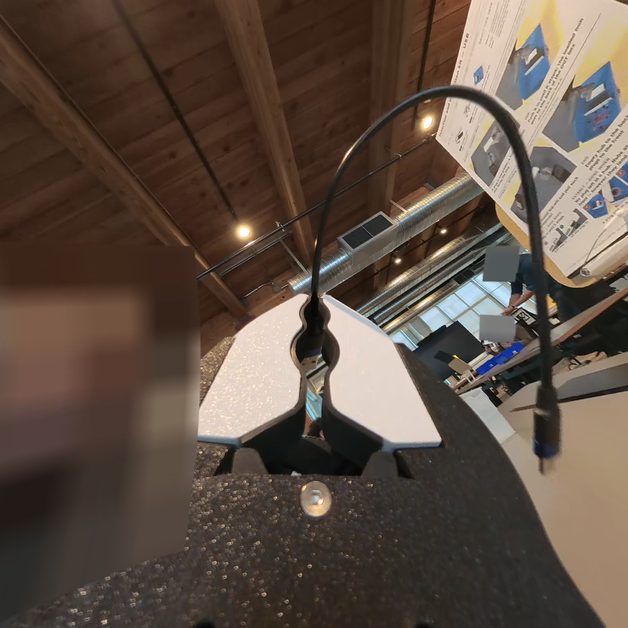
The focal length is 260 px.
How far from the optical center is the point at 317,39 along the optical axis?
211.7cm

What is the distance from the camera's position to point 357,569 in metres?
0.042

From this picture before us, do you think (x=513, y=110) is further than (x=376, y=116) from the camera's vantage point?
No

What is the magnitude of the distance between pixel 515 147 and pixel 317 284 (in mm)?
90

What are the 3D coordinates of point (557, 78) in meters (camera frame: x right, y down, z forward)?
(0.333, -0.321, 0.360)

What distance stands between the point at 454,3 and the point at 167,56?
272.6 cm

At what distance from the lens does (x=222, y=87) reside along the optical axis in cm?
201.6

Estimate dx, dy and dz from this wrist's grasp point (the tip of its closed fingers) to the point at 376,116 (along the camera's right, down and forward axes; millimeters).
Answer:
(660, -2082, 2649)

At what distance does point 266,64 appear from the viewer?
175.0cm

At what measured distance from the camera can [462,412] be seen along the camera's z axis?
2.85 inches

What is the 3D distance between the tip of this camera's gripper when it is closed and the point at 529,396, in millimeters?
848

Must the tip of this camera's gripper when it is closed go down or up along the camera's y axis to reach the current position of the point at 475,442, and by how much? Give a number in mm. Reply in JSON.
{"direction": "down", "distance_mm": 40}

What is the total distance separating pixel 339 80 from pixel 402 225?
1.654 m

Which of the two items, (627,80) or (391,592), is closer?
(391,592)

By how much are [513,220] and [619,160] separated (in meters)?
0.186

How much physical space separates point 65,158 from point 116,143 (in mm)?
347

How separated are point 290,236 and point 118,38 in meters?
2.262

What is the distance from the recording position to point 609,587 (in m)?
0.173

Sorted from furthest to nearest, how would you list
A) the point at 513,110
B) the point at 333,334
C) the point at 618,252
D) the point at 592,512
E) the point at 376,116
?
1. the point at 376,116
2. the point at 513,110
3. the point at 618,252
4. the point at 592,512
5. the point at 333,334

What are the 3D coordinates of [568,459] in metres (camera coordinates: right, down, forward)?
(0.322, 0.184, 0.333)

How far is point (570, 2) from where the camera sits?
0.318m

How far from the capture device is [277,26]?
1.934 meters

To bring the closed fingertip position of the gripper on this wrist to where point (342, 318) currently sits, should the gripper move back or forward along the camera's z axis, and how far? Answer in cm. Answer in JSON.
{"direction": "back", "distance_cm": 3.6}

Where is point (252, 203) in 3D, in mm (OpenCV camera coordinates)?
(-681, -1213, 2895)

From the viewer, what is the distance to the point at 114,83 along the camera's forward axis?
5.607 ft

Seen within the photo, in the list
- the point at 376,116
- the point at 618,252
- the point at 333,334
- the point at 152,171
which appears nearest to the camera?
the point at 333,334

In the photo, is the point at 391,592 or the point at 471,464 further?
the point at 471,464
